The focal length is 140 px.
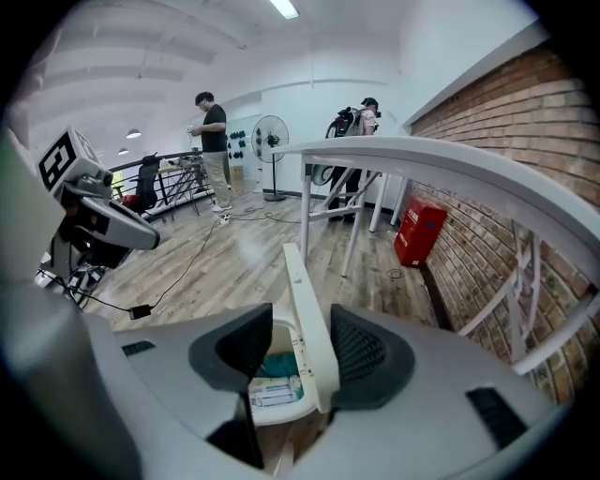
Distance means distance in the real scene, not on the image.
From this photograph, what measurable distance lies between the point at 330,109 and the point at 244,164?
3955 millimetres

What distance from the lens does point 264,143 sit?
7.138 ft

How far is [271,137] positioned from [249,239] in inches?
71.02

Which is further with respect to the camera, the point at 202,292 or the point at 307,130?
the point at 307,130

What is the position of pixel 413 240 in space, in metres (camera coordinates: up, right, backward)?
(-0.032, 0.877, -0.926)

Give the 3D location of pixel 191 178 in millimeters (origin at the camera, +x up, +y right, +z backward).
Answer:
(1263, -2395, -2486)

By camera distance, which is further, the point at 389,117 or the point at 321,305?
the point at 389,117

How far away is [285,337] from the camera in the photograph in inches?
12.79

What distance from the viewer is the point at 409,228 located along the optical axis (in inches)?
39.66

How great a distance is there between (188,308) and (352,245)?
1050 mm

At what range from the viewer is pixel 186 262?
3.229 ft

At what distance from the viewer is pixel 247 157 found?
457.5 centimetres

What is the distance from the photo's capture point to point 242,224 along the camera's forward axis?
1.605m

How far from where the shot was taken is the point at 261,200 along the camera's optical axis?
248.5 cm

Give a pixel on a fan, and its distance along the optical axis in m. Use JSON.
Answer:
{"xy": [271, 131], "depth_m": 1.993}

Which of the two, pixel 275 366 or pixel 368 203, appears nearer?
pixel 275 366

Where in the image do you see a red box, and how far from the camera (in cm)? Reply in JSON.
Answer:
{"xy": [419, 229], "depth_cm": 87.4}

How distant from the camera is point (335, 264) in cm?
105.5

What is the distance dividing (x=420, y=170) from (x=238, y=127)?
6.057 metres
